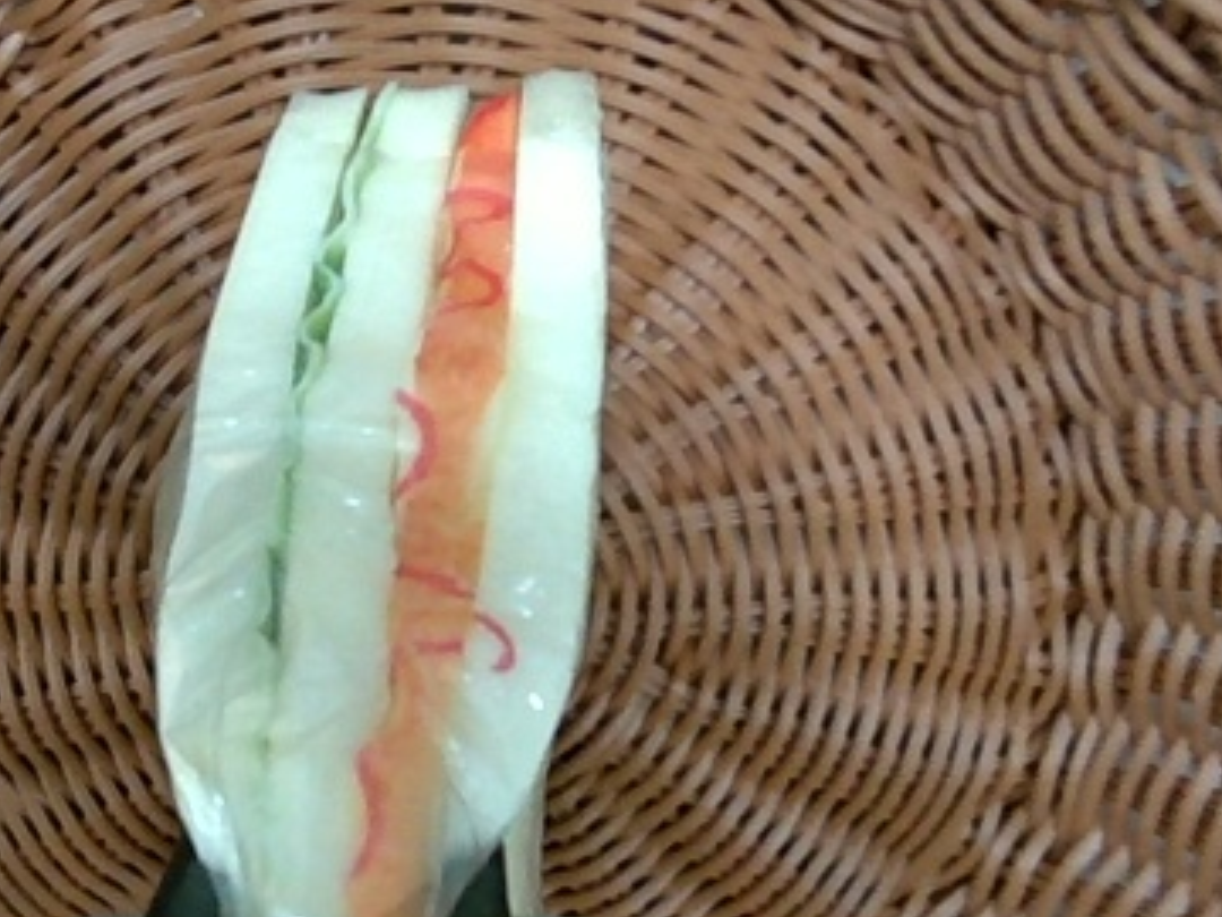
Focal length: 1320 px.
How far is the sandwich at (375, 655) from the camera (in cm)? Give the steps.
True size ≈ 4.5 cm
Edge pixels: (159, 641), (575, 668)
Size in the image = √((575 − 159)² + (668 − 641)²) = 417 px
Depth = focal length × true size ÷ size in the image = 1320 × 4.5 ÷ 417 = 14.2 cm
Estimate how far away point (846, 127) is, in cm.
21.4
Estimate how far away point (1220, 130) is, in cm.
17.5
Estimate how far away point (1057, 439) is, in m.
0.223
